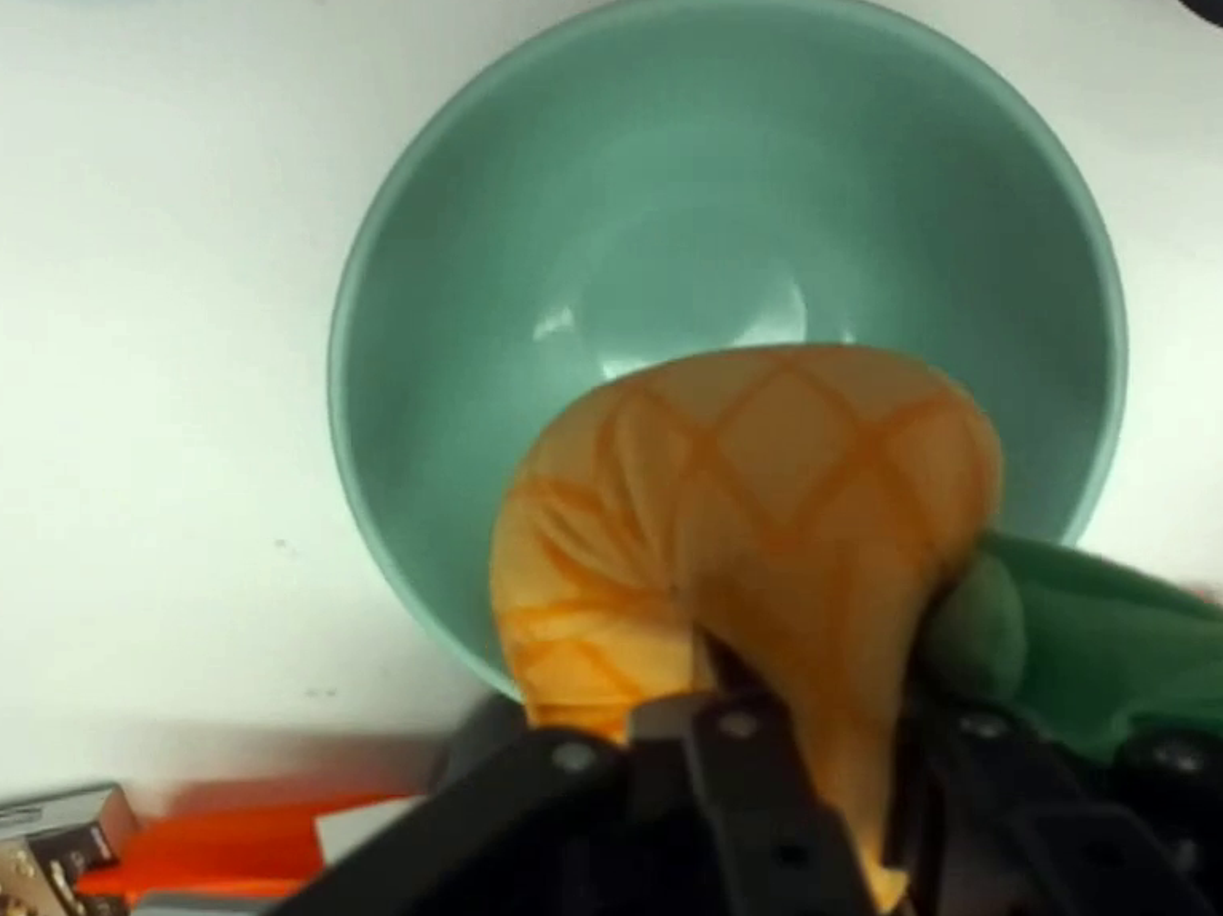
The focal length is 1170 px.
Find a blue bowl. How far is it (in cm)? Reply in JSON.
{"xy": [500, 238], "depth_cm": 27.5}
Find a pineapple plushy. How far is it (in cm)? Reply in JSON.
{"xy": [773, 463], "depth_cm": 15.0}
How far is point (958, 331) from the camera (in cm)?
27.9
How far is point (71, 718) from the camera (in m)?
0.397
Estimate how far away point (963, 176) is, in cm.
24.6
